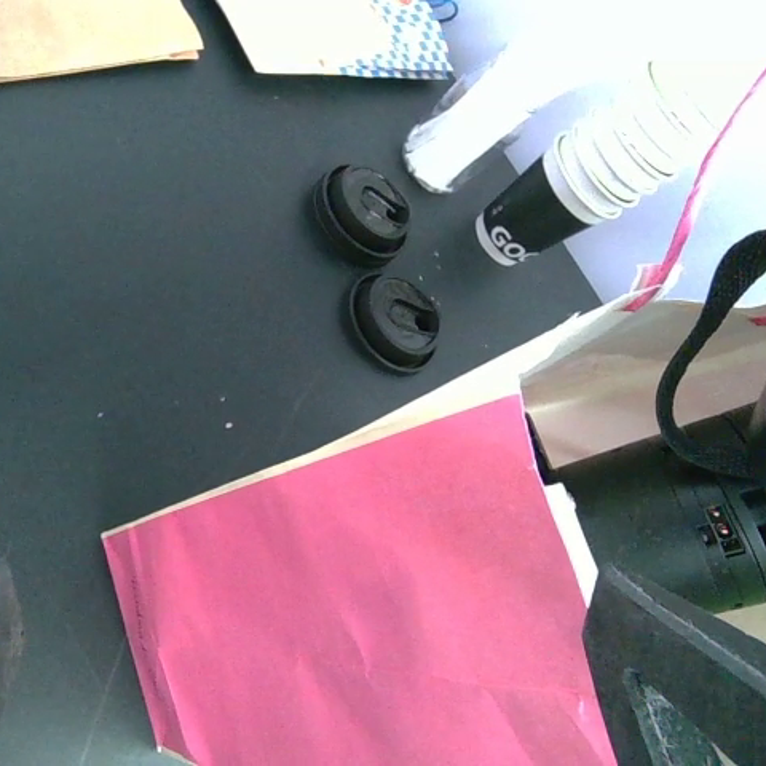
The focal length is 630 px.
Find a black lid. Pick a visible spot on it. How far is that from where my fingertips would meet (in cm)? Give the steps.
Where the fingertips would meet: at (305, 603), depth ~ 9.6 cm
Black lid: at (396, 319), depth ~ 48.6 cm
Forward = object depth - fingertip depth = 48.6 - 9.6 = 39.0 cm
Right of the fingertips ~ 7.3 cm
Down from the fingertips ~ -8.5 cm
Total distance = sqrt(forward**2 + right**2 + down**2) = sqrt(39.0**2 + 7.3**2 + (-8.5)**2) = 40.6 cm
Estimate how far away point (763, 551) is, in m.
0.171
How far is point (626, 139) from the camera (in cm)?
48.9
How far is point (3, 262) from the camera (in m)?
0.353
